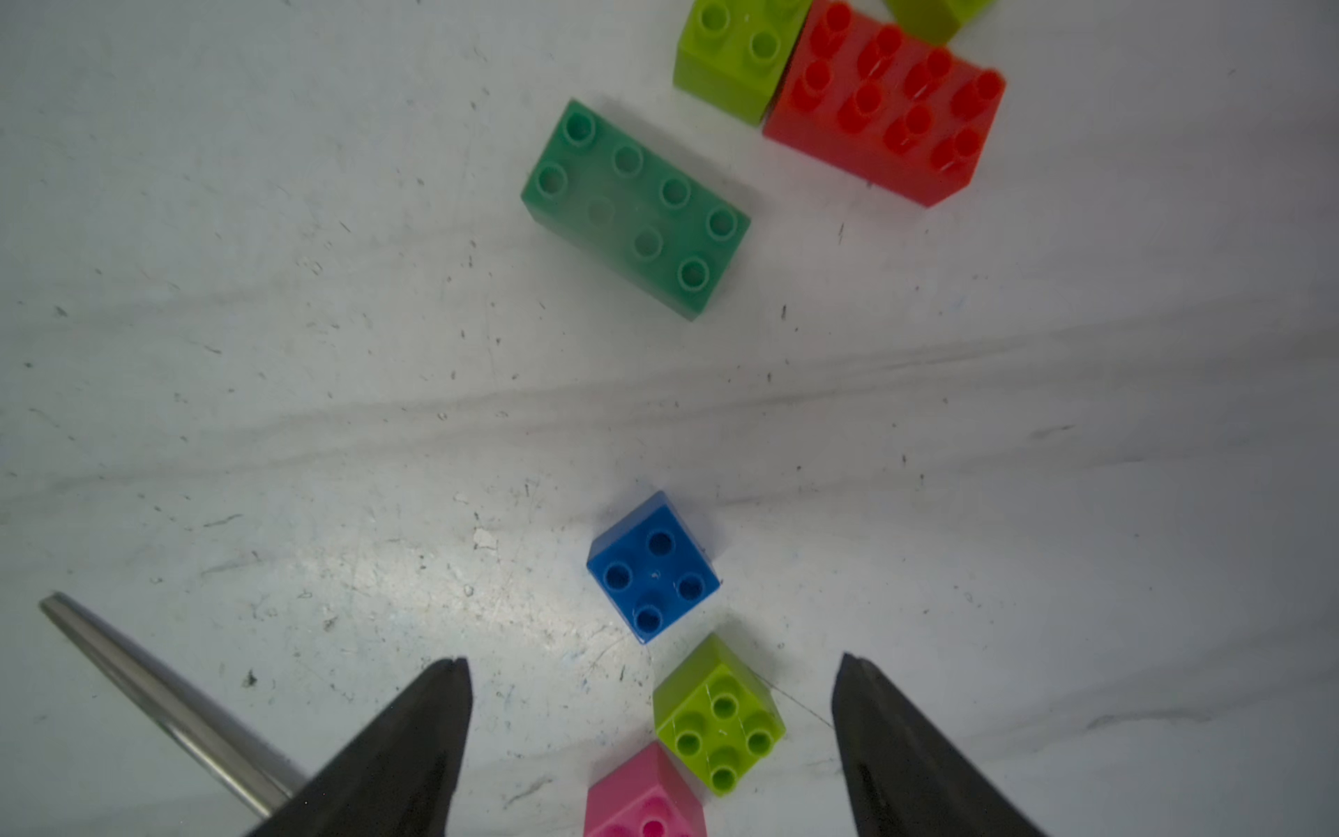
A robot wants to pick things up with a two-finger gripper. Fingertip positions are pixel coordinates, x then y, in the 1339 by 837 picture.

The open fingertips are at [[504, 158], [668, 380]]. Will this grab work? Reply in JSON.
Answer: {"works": false, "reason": "slips"}

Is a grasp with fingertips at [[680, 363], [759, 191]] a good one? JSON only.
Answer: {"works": true}

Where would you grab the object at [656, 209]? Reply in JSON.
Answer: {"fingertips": [[595, 301], [679, 146]]}

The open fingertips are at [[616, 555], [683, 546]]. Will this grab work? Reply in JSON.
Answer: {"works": false, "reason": "too_narrow"}

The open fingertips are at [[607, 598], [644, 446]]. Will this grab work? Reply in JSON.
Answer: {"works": false, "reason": "slips"}

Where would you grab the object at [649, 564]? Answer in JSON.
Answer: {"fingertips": [[589, 605], [716, 506]]}

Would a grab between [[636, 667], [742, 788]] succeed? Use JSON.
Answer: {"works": true}

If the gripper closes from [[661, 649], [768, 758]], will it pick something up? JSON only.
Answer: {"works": true}

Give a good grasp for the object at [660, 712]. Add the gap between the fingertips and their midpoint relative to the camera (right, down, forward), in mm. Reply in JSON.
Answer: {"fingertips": [[621, 706], [805, 731]], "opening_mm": 67, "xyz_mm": [22, 101, 168]}

